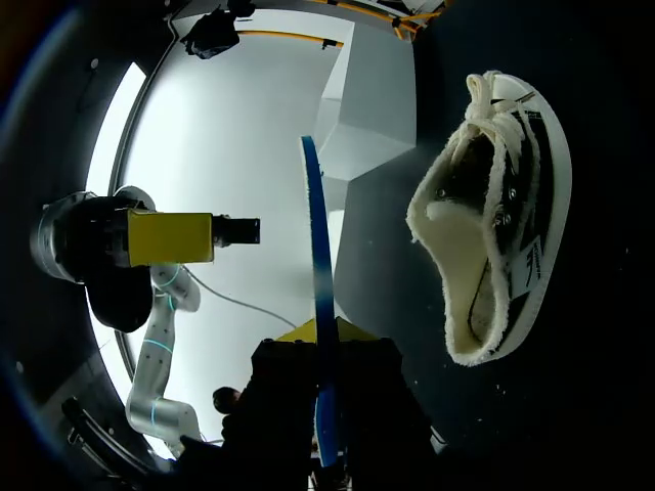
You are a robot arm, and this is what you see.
The range from the camera to the point at (x=382, y=313) is 37.4 cm.
The black shoe at (x=491, y=216) has a depth from the camera of 8.3 cm.
Of the point at (x=457, y=92) and the point at (x=231, y=326), the one farther from the camera is the point at (x=231, y=326).
The depth at the point at (x=355, y=312) is 49.9 cm.
